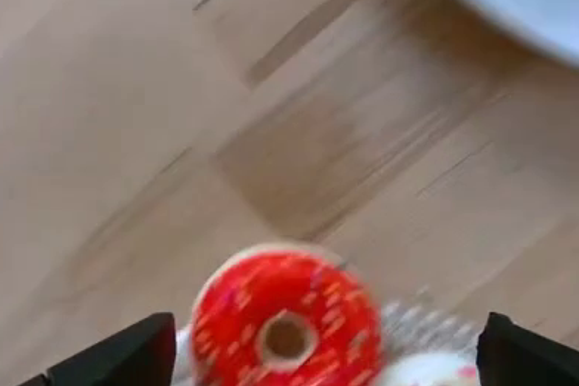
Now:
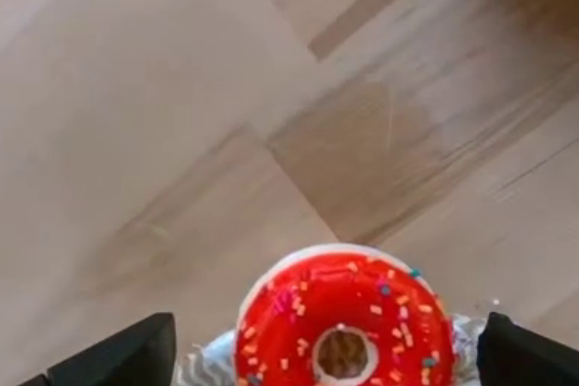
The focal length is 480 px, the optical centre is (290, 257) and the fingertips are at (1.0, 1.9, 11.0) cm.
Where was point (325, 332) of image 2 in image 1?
[268, 319]
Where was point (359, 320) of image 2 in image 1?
[297, 308]
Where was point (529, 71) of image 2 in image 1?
[435, 91]
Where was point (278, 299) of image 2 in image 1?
[226, 293]
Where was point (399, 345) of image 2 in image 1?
[332, 327]
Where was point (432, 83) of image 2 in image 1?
[353, 104]
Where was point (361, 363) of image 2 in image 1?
[302, 344]
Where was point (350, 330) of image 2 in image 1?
[290, 317]
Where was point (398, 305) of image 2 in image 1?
[327, 290]
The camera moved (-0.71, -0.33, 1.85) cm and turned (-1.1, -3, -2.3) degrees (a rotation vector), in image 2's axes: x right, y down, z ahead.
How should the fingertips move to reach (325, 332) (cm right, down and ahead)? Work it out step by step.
Match in image 1: (268, 319)
Lens distortion: small
With the camera's turn undone = (268, 319) rotated by (1.1, 3, 2.3) degrees = (291, 309)
Parallax in x = 291 - 325 = -34 px
Pixels from centre = 291 - 290 = 1 px
Depth = (focal length * move right - pixels from centre * move ahead) / parallax = (480 * (-0.71) - 1 * 1.85) / (-34) = (-340.8 - 1.85) / (-34) = -342.65 / (-34) = 10.1 cm
Right of the camera = (x - centre x) * depth / focal length = (325 - 290) * 10.1 / 480 = 0.7 cm
Down from the camera = (y - centre y) * depth / focal length = (332 - 257) * 10.1 / 480 = 1.6 cm
Offset = (right, down, depth) - fingertips = (0.7, 1.6, 10.1) - (1.0, 1.9, 11.0) = (-0.3, -0.3, -0.9) cm
Between the fingers? yes
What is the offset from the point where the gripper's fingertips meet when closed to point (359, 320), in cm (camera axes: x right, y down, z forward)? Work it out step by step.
Match in image 1: (297, 308)
Lens distortion: small
With the camera's turn undone = (297, 308) rotated by (1.1, 3, 2.3) degrees = (320, 300)
Parallax in x = 320 - 359 = -39 px
Pixels from centre = 320 - 290 = 30 px
Depth = (focal length * move right - pixels from centre * move ahead) / parallax = (480 * (-0.71) - 30 * 1.85) / (-39) = (-340.8 - 55.5) / (-39) = -396.3 / (-39) = 10.2 cm
Right of the camera = (x - centre x) * depth / focal length = (359 - 290) * 10.2 / 480 = 1.5 cm
Down from the camera = (y - centre y) * depth / focal length = (320 - 257) * 10.2 / 480 = 1.3 cm
Offset = (right, down, depth) - fingertips = (1.5, 1.3, 10.2) - (1.0, 1.9, 11.0) = (0.5, -0.6, -0.8) cm
Between the fingers? yes
